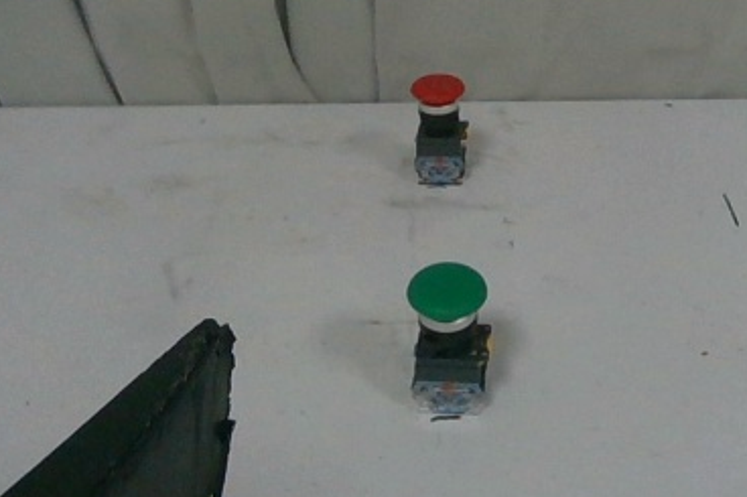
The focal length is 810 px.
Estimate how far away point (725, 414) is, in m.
0.414
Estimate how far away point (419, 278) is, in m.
0.393
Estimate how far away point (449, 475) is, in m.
0.385
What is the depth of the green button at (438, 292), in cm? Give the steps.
Actual size ≈ 3.7 cm
Endpoints: (409, 292), (486, 292)
Size in the image = 486 − 409 = 77 px
Depth = focal length × actual size / size in the image = 810 × 3.7 / 77 = 38.9 cm
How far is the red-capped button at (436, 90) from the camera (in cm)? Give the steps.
Actual size ≈ 3.7 cm
Endpoints: (411, 90), (463, 90)
Size in the image = 463 − 411 = 52 px
Depth = focal length × actual size / size in the image = 810 × 3.7 / 52 = 57.6 cm
